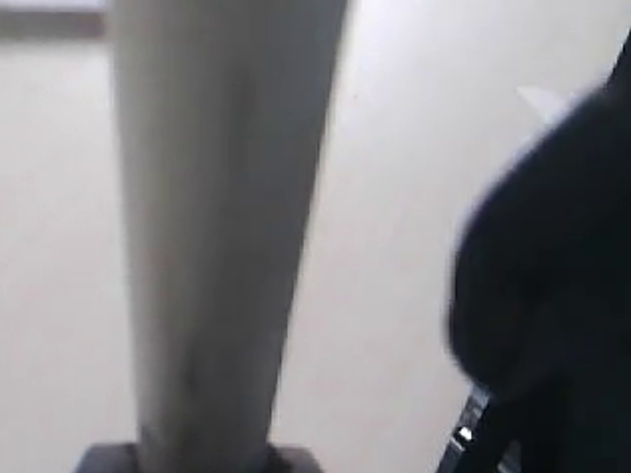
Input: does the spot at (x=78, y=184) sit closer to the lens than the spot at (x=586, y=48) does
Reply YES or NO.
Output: YES
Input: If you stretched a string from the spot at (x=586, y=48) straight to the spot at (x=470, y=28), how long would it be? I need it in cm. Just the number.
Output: 8.2
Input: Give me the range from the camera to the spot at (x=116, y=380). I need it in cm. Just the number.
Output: 30.8
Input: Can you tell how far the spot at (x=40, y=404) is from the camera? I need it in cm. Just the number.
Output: 29.0
